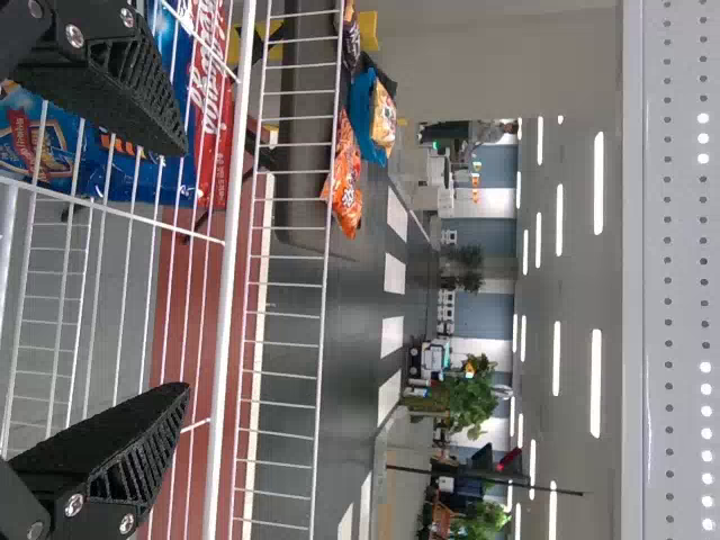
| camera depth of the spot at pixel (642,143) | 34.7cm |
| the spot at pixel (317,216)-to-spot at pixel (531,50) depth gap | 38.1cm |
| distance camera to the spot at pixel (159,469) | 12.8cm |
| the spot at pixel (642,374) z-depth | 33.2cm |
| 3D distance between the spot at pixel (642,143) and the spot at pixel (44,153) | 47.1cm |
